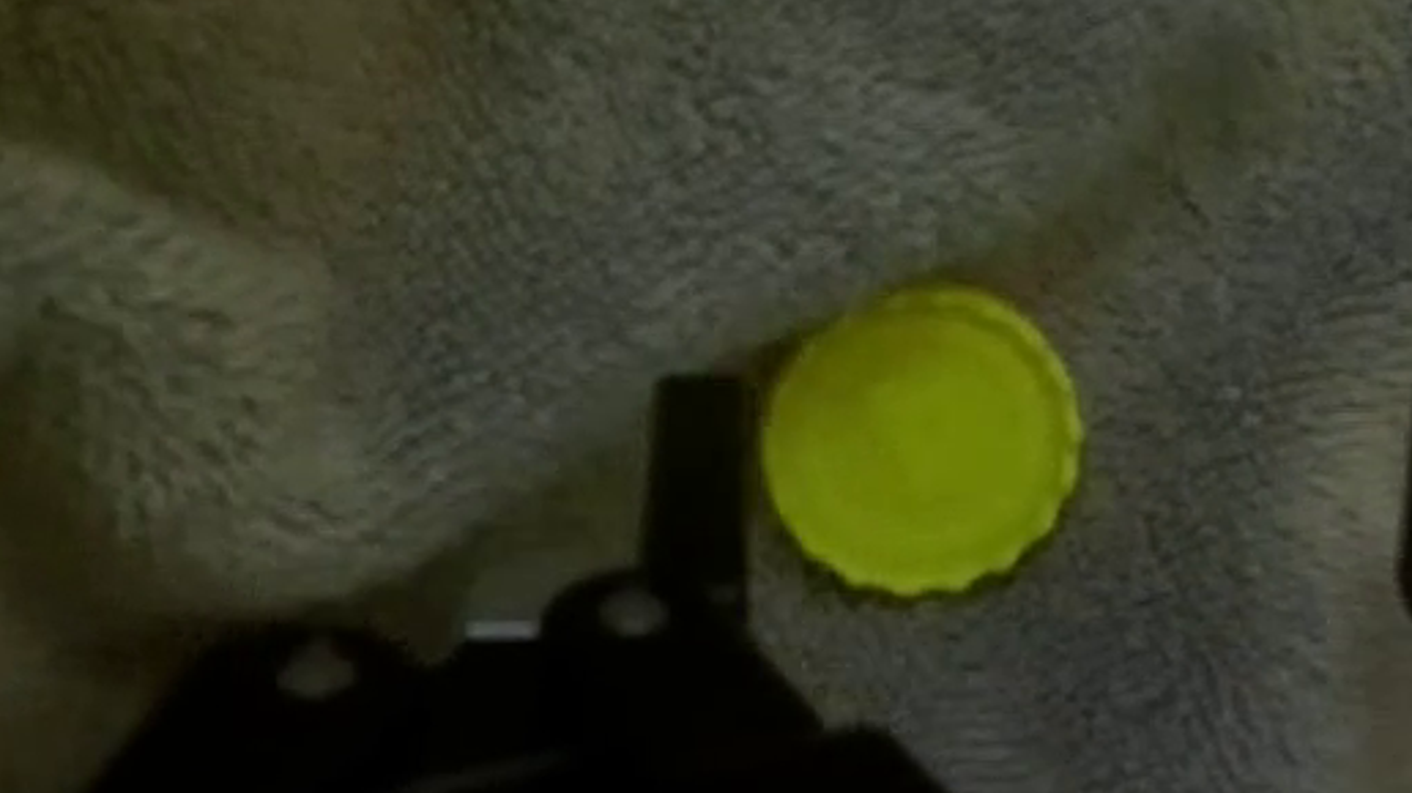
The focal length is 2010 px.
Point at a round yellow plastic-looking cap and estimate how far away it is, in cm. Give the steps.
Position in the image: (926, 403)
Edges: (781, 515), (1065, 374)
Apparent size = sqrt((1065 - 781)**2 + (515 - 374)**2) = 317 px
Physical size ~ 3.0 cm
Distance from the camera = focal length * physical size / apparent size = 2010 * 3.0 / 317 = 19.0 cm
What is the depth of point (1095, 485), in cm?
19.8
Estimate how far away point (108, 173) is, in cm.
15.7
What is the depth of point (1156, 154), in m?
0.194
